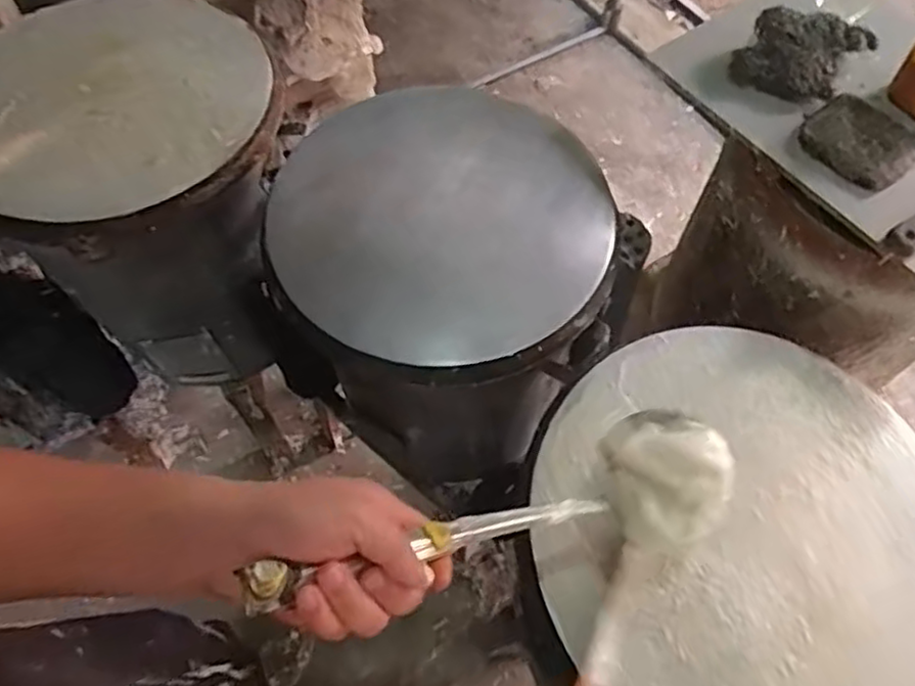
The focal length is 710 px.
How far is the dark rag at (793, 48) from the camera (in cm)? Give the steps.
Edges: (733, 51), (875, 50)
Physical size: about 16.6 cm
Size in pixels = sqrt((875 - 733)^2 + (51 - 50)^2) = 142 px
Depth = focal length * physical size / size in pixels = 710 * 16.6 / 142 = 83.0 cm
